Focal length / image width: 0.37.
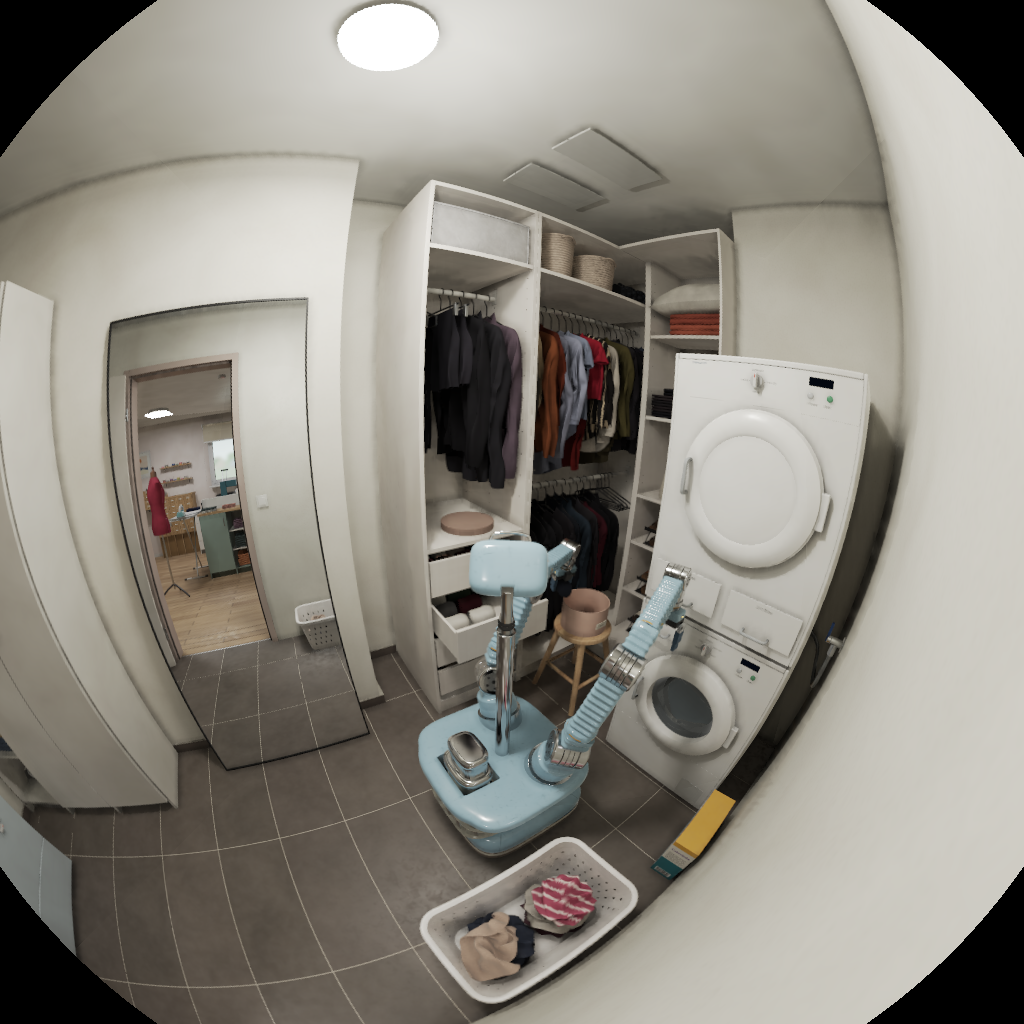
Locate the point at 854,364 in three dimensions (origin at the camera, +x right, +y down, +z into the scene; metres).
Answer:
(1.321, -0.569, 0.937)

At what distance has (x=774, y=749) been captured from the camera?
1302 millimetres

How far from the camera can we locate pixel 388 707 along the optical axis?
171.3cm

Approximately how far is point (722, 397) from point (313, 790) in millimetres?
2133

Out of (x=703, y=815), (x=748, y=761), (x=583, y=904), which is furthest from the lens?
(x=748, y=761)

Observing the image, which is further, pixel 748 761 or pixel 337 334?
pixel 748 761

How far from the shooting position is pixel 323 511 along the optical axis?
1342mm

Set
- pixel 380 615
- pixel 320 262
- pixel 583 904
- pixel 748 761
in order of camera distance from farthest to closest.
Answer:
pixel 380 615
pixel 748 761
pixel 320 262
pixel 583 904

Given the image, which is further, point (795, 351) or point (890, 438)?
point (795, 351)

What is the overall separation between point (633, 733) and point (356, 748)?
1279 millimetres

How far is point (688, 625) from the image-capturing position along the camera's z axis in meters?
1.139

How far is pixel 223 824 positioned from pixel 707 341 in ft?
10.414

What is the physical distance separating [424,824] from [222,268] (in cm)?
220.7

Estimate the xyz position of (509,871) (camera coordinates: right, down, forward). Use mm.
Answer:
(-8, 1090, 767)

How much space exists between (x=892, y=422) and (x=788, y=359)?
515mm

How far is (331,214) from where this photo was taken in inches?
38.69

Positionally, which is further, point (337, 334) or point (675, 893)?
point (337, 334)

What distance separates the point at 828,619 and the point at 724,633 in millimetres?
704

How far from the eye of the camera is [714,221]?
4.248 ft

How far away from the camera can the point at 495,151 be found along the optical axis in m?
0.977

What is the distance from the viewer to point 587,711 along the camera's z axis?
0.858m

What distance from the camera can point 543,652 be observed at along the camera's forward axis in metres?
2.107

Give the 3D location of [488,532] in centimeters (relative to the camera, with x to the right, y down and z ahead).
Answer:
(-10.2, 8.9, 163.2)
